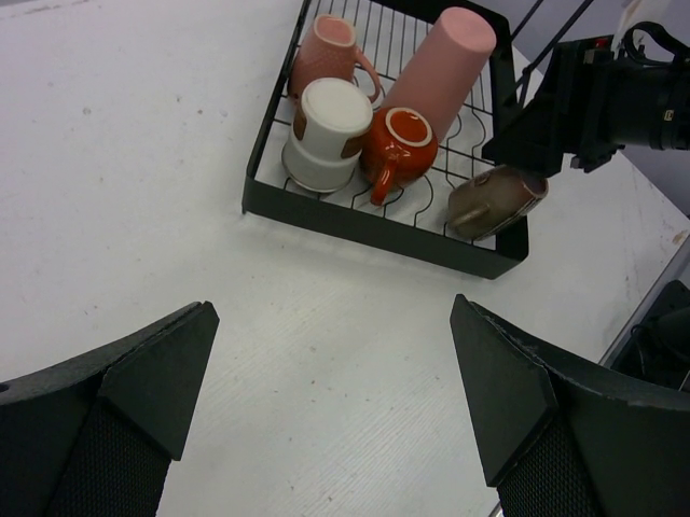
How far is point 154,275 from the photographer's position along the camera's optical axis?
36.9 centimetres

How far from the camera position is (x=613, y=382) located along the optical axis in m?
0.075

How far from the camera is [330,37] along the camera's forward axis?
1.308 ft

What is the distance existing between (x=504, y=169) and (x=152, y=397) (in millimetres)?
374

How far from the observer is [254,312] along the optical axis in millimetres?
381

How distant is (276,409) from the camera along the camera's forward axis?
0.353 metres

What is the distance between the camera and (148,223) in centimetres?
38.7

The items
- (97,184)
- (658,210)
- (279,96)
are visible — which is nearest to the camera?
(97,184)

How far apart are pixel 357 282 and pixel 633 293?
1.231ft

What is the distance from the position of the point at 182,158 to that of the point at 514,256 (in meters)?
0.355

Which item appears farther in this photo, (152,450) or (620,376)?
(152,450)

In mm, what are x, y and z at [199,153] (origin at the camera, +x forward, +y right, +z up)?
(434, -157, 112)

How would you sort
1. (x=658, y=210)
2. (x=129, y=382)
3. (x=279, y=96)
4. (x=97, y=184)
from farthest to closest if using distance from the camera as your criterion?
(x=658, y=210) → (x=279, y=96) → (x=97, y=184) → (x=129, y=382)

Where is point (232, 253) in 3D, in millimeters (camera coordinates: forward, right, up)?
(399, -113, 8)

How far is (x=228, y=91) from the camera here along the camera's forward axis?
480 millimetres

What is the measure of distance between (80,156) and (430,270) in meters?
0.366

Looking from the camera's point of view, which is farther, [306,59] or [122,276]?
[306,59]

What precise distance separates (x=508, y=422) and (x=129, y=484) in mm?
89

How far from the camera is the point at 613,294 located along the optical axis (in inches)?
20.67

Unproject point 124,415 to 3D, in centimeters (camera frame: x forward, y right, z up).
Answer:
(9.1, -5.0, -3.4)

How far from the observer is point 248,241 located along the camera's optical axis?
16.09 inches

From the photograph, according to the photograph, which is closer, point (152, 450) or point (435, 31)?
point (152, 450)

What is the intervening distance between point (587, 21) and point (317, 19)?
489 mm
